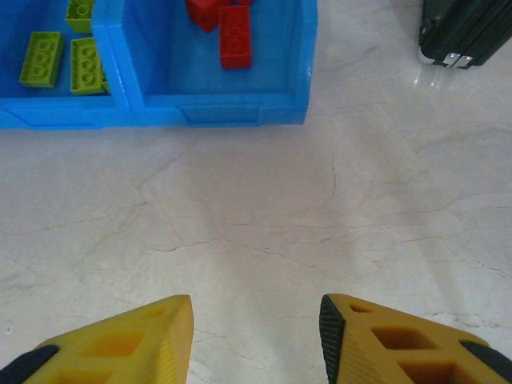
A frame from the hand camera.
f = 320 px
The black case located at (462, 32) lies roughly 321 millimetres from the fingertips.
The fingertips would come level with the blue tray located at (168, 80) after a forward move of 287 millimetres.
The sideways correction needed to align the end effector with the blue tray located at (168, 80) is 93 millimetres to the left.
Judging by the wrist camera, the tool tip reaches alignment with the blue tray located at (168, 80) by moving up.
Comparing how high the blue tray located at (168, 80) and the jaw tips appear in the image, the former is higher.
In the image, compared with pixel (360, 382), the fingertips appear higher.
